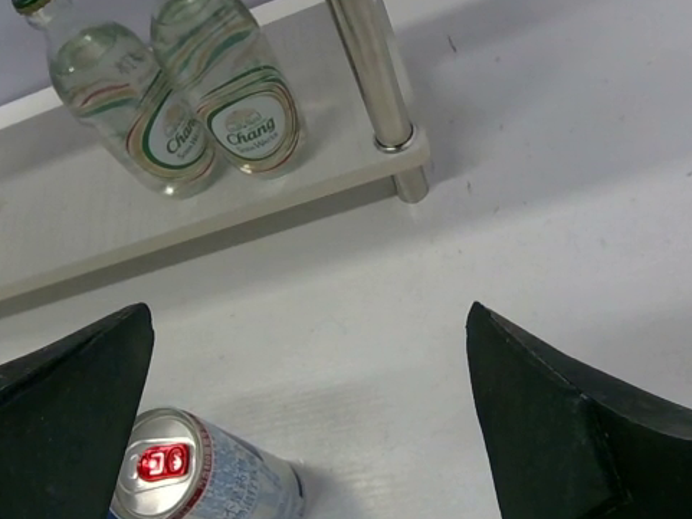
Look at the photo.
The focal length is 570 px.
Prompt: which is deeper point (x=13, y=328) or point (x=638, y=173)
Response: point (x=13, y=328)

Prompt: Of the two, point (x=403, y=266) and point (x=82, y=427), which one is farther back?
Response: point (x=403, y=266)

Prompt: Are the camera and point (x=684, y=112) separated by more than 70 centimeters?
Response: no

